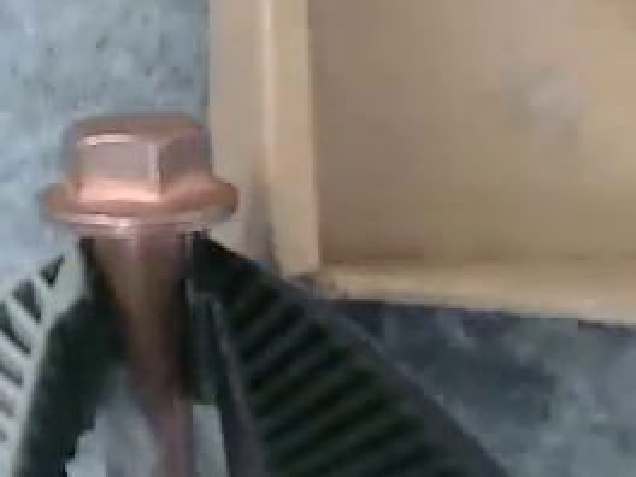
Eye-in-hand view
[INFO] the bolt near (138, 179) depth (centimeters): 11
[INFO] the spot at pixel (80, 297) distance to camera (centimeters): 11
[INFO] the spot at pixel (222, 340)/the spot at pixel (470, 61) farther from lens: spot at pixel (470, 61)
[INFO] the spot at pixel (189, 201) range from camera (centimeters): 11
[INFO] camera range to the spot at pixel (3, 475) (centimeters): 9
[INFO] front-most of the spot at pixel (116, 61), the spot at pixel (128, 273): spot at pixel (128, 273)
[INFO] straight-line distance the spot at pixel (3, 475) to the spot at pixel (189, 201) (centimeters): 4
